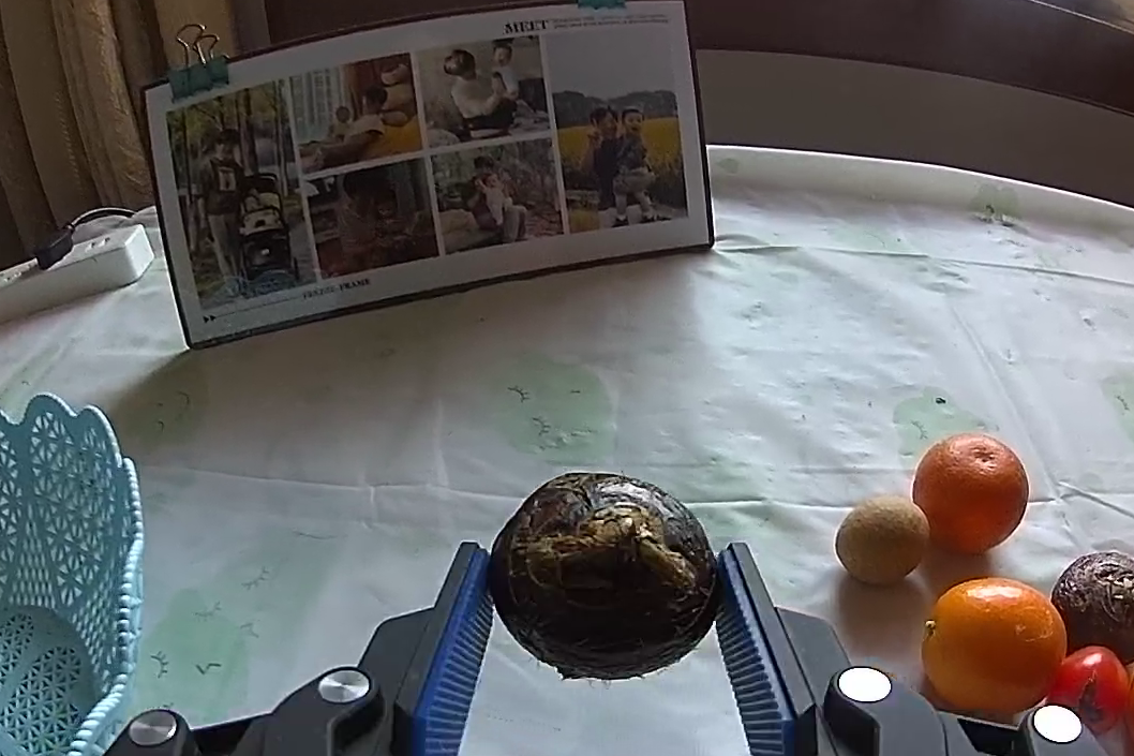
**If the two vertical halves of the frame changed places, would the big orange near [995, 635] be found to the left of the centre line?**
Yes

**Sweeping the gripper from the image's right edge toward its left edge, which object does it meet first, the big orange near [995, 635] or the dark brown fruit near [602, 567]?**
The big orange

